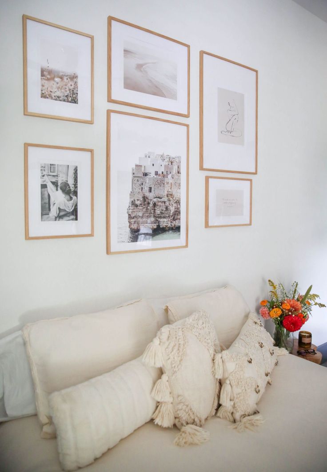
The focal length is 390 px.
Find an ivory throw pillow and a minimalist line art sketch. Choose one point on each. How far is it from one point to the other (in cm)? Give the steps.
Ivory throw pillow: at (84, 348), depth ≈ 161.5 cm
Minimalist line art sketch: at (230, 117), depth ≈ 245.4 cm
Gap across the image ≈ 142.6 cm
Depth gap = 245.4 − 161.5 = 83.9 cm
Total distance = √(gap across the image² + depth gap²) = √(142.6² + 83.9²) = 165.5 cm
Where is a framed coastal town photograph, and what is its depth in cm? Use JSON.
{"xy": [146, 183], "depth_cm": 210.4}
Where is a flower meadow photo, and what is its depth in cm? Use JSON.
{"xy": [57, 71], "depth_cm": 182.6}
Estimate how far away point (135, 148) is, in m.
2.063
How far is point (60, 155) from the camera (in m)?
1.844
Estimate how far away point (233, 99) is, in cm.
246.6
